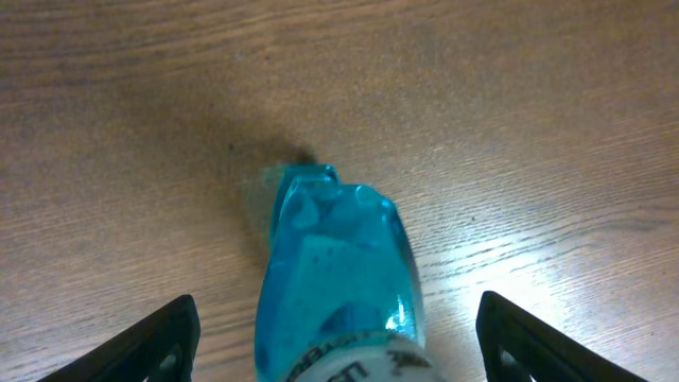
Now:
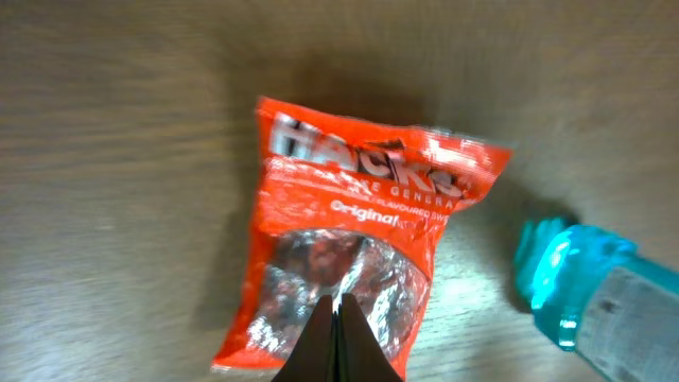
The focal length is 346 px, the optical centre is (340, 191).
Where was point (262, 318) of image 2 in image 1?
out of view
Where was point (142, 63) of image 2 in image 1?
out of view
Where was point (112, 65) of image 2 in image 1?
out of view
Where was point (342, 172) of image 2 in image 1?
out of view
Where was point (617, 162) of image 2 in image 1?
[338, 91]
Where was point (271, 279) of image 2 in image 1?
out of view
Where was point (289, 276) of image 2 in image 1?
out of view
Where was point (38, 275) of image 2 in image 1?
out of view
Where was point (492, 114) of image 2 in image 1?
[155, 57]
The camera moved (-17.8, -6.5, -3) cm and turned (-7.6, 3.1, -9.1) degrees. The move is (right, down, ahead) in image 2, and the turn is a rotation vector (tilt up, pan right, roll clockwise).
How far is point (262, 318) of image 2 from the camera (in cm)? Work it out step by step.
Same point in image 1: out of view, so can't triangulate
Depth ~ 17.4 cm
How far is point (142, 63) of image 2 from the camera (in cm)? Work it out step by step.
Same point in image 1: out of view, so can't triangulate
Depth ~ 15.4 cm
